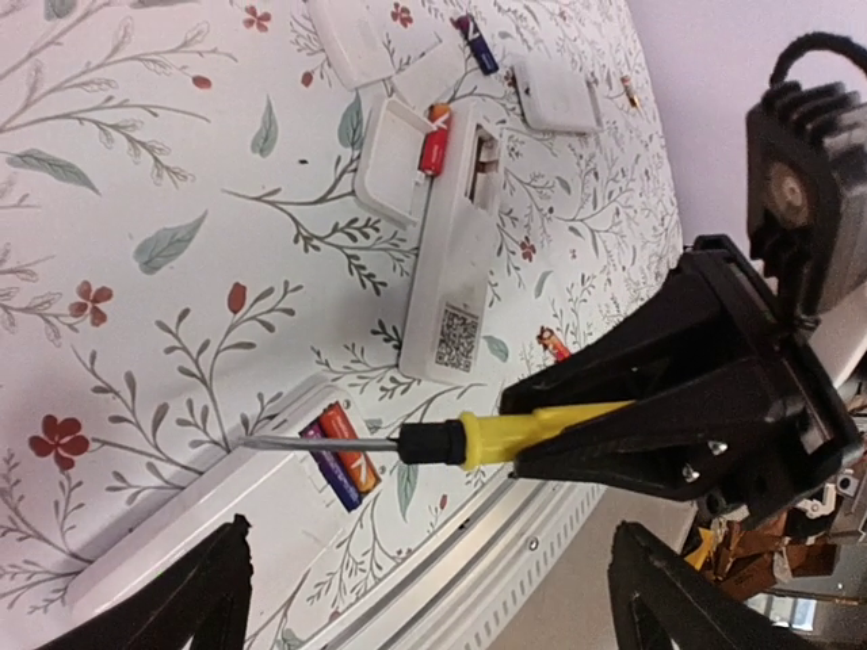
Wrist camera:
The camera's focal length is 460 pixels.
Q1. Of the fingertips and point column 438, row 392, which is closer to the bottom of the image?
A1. The fingertips are closer to the bottom edge than point column 438, row 392.

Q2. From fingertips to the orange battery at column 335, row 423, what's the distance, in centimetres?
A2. 8.8 cm in a straight line.

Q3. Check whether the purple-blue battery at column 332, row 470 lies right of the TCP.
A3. No

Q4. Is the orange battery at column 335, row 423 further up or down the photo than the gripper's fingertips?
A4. The orange battery at column 335, row 423 is further up in the photo.

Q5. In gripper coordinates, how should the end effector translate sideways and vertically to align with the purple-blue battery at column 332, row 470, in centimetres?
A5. Move 3.9 cm left and 4.1 cm down.

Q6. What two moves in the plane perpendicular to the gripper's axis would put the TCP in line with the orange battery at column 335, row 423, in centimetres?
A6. Go 3.7 cm left and 2.4 cm down.

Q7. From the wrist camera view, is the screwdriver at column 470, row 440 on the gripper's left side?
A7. No

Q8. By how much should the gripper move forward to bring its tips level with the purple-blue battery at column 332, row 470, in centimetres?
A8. 6.8 cm in the pointing direction.

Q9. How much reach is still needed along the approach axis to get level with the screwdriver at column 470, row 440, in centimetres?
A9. 4.2 cm ahead.

